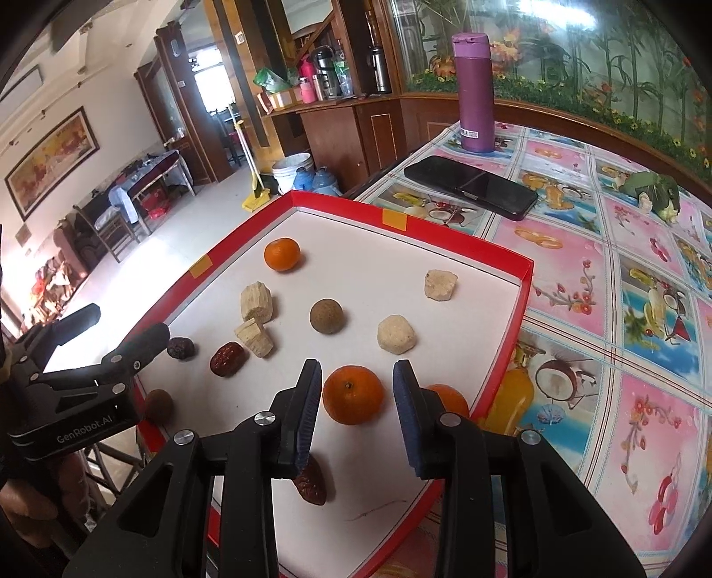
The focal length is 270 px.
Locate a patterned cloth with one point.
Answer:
(623, 284)

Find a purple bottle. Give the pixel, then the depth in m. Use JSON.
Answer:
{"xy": [474, 87], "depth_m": 0.305}

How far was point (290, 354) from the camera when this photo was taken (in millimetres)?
180

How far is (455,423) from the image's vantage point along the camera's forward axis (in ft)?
0.245

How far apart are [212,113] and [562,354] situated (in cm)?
406.7

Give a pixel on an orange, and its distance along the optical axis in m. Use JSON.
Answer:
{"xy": [353, 395], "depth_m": 0.128}

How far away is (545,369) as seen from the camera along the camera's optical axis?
0.144 meters

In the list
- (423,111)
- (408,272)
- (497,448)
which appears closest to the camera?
(497,448)

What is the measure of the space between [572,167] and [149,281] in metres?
2.590

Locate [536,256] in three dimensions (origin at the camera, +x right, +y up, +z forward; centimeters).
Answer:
(16.7, 3.7, 20.9)

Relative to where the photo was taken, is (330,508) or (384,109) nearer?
(330,508)

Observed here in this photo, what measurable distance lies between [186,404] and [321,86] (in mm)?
1781

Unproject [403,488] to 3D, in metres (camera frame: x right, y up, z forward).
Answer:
(0.026, -0.101, 0.117)

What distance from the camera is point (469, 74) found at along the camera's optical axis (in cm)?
29.2

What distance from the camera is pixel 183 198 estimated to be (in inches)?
120.84

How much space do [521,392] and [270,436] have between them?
14.7 cm

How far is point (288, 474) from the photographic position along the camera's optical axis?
62mm

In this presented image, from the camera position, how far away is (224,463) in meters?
0.061

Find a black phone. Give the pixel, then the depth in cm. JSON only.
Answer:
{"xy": [471, 186], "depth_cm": 28.3}

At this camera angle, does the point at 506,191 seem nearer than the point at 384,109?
Yes

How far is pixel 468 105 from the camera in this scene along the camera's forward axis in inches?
13.17

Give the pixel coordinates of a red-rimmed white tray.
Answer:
(520, 284)
